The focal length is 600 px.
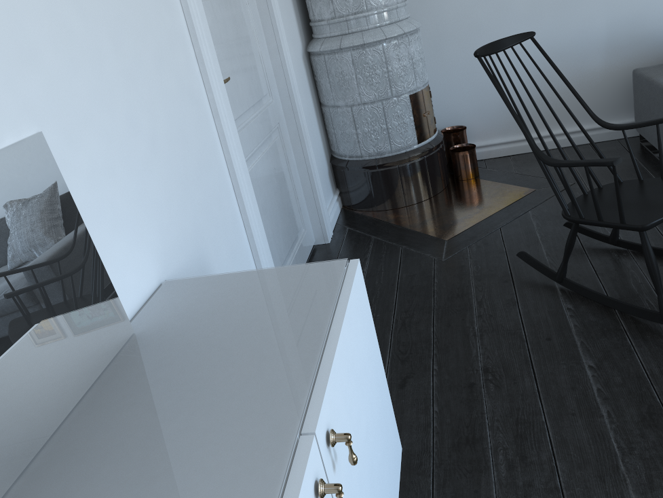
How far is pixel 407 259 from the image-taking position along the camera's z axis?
3063mm

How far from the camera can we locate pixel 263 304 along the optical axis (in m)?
10.7

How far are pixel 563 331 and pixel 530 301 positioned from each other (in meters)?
0.24

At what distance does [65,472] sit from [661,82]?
889cm

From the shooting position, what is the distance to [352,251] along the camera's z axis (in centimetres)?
329

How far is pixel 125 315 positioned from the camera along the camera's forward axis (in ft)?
4.63

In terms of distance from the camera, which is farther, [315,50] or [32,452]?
[315,50]

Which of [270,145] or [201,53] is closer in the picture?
[201,53]

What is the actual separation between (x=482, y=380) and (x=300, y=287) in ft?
28.6

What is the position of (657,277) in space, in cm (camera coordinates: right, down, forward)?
(114, 10, 212)

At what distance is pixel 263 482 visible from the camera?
29.9 feet

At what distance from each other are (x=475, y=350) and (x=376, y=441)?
3.12ft

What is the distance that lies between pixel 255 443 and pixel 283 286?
265 centimetres

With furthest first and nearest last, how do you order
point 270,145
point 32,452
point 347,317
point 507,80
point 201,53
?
1. point 507,80
2. point 270,145
3. point 201,53
4. point 347,317
5. point 32,452

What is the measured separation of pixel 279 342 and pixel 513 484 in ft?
28.6

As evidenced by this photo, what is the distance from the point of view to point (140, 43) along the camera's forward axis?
167cm

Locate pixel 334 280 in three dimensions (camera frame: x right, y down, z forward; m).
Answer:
(0.05, 0.54, 10.78)

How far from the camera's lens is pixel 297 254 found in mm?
3100

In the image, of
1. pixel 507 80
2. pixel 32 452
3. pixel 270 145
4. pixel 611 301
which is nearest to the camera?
pixel 32 452

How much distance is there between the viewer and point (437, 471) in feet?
6.05

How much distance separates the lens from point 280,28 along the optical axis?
117 inches

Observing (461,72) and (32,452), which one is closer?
(32,452)

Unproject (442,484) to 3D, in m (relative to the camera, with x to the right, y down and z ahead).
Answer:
(0.31, 0.66, 1.80)
